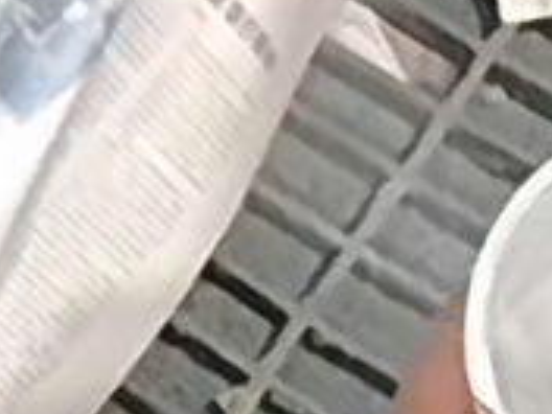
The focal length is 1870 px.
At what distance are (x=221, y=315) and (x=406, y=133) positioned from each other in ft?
0.422

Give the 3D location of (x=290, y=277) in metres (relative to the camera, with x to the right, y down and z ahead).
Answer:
(0.007, 0.035, 0.919)

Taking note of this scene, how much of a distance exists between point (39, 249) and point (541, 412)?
0.420 metres

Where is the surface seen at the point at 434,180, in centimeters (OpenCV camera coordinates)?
(7.7, -1.3, 90.3)

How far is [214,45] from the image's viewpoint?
77.4 centimetres

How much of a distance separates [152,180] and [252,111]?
0.054 metres

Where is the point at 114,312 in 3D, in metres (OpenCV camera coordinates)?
(-0.068, 0.044, 0.792)

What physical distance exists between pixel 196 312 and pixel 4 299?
16.4 centimetres

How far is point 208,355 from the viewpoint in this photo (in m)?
0.879

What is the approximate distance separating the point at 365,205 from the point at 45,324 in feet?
0.643

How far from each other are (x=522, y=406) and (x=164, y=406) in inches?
20.73

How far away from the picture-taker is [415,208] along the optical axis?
899 mm

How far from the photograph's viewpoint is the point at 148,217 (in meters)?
0.784

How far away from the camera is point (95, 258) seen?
777 millimetres

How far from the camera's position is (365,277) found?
899 mm

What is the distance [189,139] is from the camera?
0.783 meters

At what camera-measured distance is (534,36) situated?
36.44 inches

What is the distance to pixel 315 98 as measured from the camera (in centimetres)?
91.8
